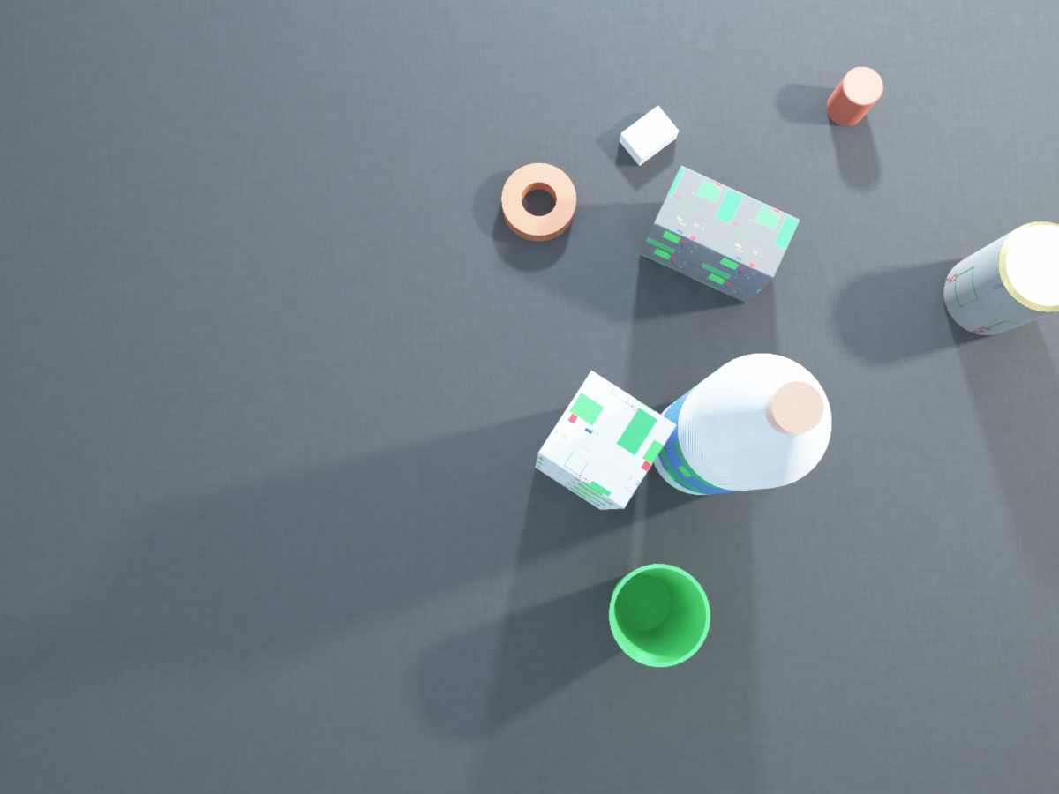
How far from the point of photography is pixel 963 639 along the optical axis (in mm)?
838

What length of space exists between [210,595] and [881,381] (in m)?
0.624

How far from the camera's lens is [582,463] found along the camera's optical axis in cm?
64.7

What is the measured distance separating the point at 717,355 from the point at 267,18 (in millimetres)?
524

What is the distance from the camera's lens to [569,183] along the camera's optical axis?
866mm

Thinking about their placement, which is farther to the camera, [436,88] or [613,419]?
[436,88]

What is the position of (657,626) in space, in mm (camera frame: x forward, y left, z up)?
(832, -111, -199)

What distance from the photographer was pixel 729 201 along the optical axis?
30.94 inches

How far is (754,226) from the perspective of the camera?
78.4 centimetres

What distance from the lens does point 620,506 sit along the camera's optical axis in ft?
2.129

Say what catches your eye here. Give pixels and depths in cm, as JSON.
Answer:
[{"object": "cylinder", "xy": [854, 96], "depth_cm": 84.7}, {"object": "can", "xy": [1007, 281], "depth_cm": 76.5}]

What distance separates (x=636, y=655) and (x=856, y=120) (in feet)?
1.712

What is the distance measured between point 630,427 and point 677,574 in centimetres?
16.2

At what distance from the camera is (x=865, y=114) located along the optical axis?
87.9 centimetres

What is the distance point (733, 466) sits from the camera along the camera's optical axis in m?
0.611

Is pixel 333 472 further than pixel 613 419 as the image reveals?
Yes

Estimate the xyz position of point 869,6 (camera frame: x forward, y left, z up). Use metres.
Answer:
(0.907, -0.321, 0.368)
